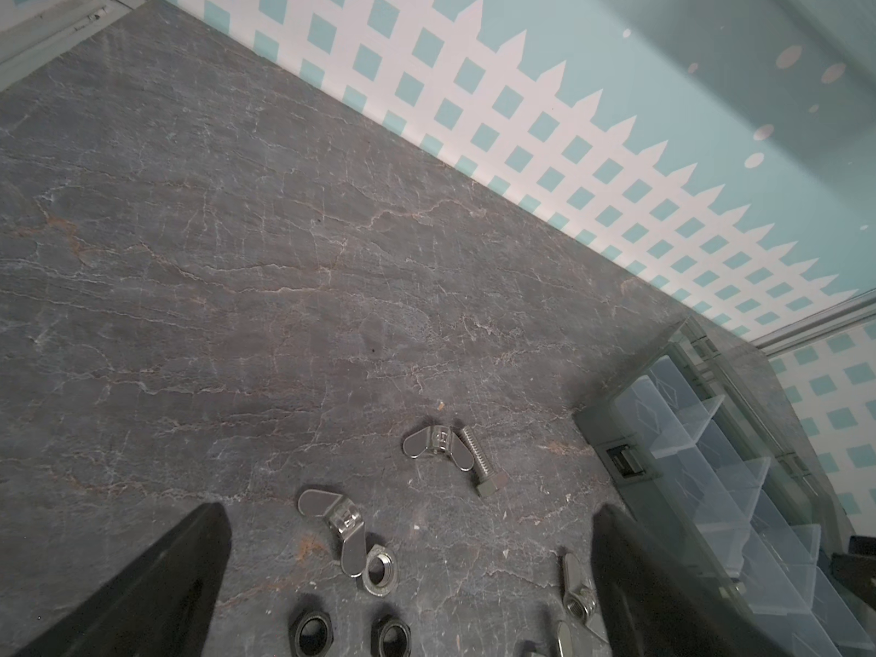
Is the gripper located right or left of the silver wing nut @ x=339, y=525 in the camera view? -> right
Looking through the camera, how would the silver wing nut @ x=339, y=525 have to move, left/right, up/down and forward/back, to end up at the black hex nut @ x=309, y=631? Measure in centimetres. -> left: 1.3 cm, then down: 4.1 cm, then back: 2.3 cm
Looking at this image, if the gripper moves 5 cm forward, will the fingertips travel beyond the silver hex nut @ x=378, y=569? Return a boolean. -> false
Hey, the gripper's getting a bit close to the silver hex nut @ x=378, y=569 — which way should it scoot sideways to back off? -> right
